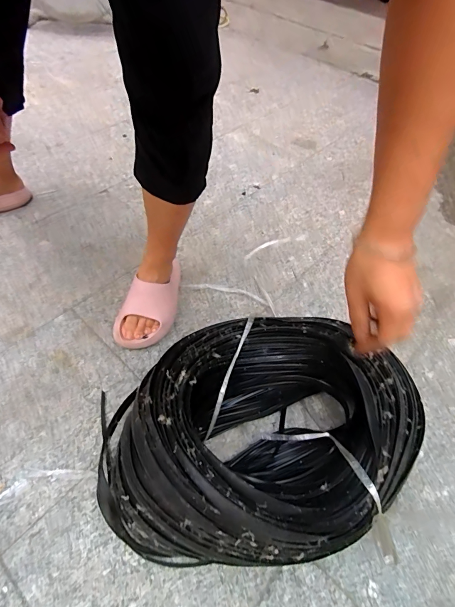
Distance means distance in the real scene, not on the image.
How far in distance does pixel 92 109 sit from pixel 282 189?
31.55 inches

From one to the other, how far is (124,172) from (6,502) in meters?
0.861

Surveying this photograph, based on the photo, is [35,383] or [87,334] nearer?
[35,383]

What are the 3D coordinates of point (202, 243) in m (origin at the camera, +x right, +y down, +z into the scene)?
(-0.065, -0.154, 0.849)

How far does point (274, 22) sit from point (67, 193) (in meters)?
1.749

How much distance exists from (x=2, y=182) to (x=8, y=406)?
0.555 meters

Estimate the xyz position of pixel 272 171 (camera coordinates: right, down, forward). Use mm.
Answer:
(148, -432, 1074)

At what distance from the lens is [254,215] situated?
0.936 meters

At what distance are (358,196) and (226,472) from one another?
36.17 inches

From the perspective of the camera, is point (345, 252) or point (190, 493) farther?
point (345, 252)

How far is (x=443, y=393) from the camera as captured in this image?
66.0 cm

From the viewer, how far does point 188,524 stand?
389 millimetres

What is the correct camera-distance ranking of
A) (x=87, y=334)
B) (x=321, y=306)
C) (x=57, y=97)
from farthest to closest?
(x=57, y=97) → (x=321, y=306) → (x=87, y=334)

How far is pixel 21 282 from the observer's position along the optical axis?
74.1 cm

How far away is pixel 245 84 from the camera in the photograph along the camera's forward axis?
1455mm

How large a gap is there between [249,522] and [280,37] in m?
2.231

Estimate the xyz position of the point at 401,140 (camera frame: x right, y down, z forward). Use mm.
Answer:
(146, -137, 276)

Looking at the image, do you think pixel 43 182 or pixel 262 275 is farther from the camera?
pixel 43 182

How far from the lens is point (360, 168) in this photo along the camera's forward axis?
44.07 inches

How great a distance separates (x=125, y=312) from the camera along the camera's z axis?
26.01 inches

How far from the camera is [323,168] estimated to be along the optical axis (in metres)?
1.103

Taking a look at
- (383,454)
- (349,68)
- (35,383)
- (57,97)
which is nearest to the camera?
(383,454)

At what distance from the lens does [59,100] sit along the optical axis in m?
1.264
